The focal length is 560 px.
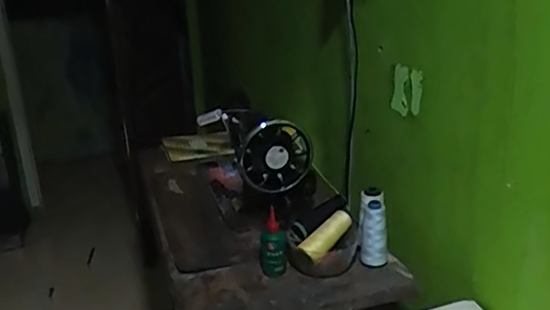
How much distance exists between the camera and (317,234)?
924mm

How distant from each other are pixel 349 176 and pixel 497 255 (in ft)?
1.308

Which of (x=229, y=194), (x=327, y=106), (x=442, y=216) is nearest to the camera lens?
(x=442, y=216)

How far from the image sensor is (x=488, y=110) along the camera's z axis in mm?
752

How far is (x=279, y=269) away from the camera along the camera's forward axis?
0.924 metres

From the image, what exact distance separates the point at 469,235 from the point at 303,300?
0.269 meters

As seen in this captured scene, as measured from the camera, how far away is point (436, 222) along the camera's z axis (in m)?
0.884

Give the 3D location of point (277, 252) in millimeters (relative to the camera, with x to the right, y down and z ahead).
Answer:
(4, 159, 913)

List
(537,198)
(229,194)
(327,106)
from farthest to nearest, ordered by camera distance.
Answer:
1. (327,106)
2. (229,194)
3. (537,198)

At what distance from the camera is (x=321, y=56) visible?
4.018 feet

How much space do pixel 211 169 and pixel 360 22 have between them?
0.503 meters

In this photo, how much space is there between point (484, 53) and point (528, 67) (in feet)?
0.292

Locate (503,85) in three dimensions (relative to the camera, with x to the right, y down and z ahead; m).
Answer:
(0.293, -0.089, 0.711)

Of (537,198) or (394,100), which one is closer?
(537,198)

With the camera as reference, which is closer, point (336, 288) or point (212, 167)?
point (336, 288)

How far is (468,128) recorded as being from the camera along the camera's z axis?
79.9cm

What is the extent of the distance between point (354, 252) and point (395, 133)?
21.5 cm

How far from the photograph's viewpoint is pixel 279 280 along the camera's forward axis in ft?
3.019

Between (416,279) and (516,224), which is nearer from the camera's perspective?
(516,224)

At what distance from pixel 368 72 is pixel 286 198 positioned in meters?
0.271

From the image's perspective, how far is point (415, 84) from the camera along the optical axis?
2.878 feet

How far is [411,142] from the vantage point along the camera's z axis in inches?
37.15

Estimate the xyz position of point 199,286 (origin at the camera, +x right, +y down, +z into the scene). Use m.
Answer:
(-0.123, 0.214, 0.904)
